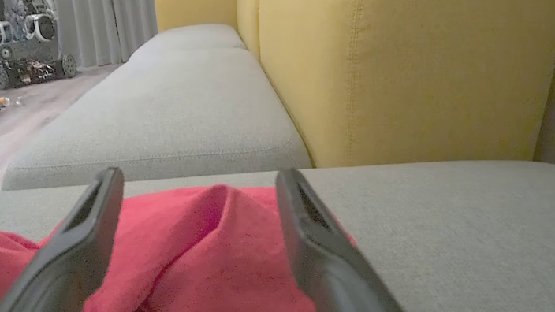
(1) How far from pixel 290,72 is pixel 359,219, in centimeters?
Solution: 59.4 cm
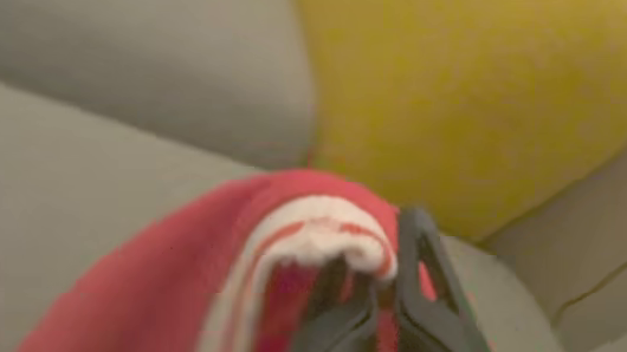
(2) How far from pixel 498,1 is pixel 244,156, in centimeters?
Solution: 31.5 cm
